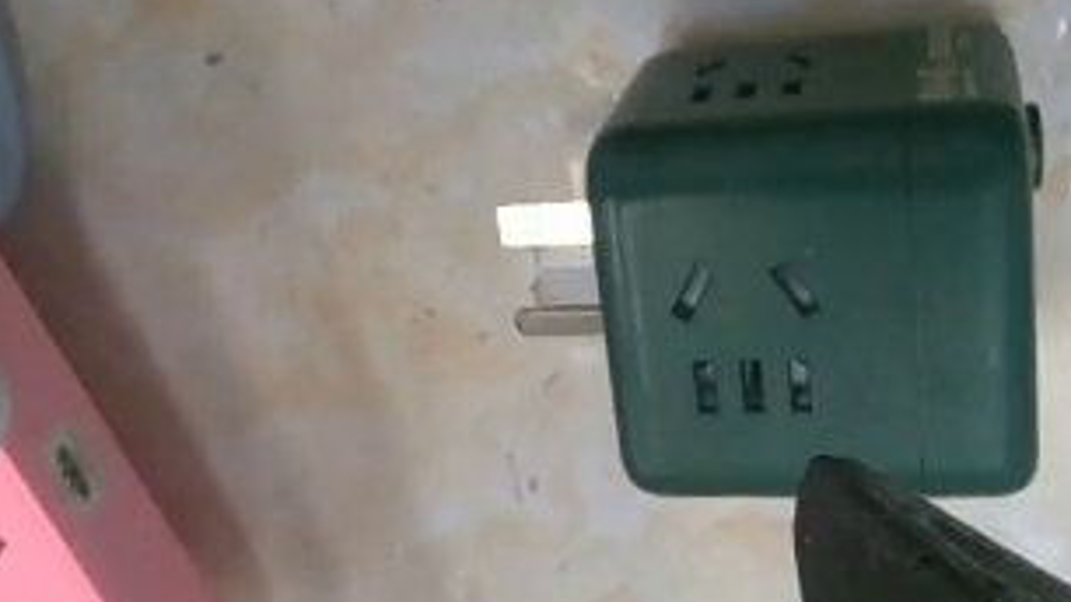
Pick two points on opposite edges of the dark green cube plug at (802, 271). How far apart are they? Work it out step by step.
Actual size ≈ 5.6 cm
Endpoints: (601, 286), (1030, 255)
Size in pixels = √((1030 - 601)² + (286 - 255)²) = 430 px
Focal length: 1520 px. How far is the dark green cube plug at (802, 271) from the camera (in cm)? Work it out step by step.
Distance = focal length × actual size / size in pixels = 1520 × 5.6 / 430 = 19.8 cm
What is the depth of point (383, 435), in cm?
30.1
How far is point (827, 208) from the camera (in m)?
0.198
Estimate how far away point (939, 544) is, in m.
0.115
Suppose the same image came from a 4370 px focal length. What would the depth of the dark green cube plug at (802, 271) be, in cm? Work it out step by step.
Distance = focal length × actual size / size in pixels = 4370 × 5.6 / 430 = 56.9 cm
